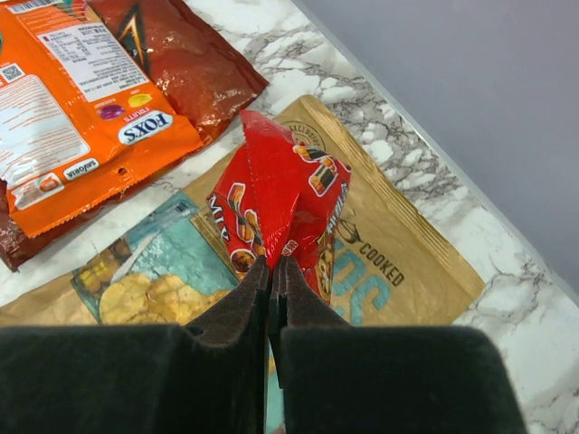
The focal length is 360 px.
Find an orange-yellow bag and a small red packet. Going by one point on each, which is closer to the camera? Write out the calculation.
Orange-yellow bag: pixel (89, 127), depth ≈ 24.6 cm
Small red packet: pixel (276, 201), depth ≈ 13.3 cm
Comparison: 13.3 < 24.6
Closer: small red packet
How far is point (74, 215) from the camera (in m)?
0.24
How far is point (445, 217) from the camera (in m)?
0.31
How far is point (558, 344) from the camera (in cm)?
29.4
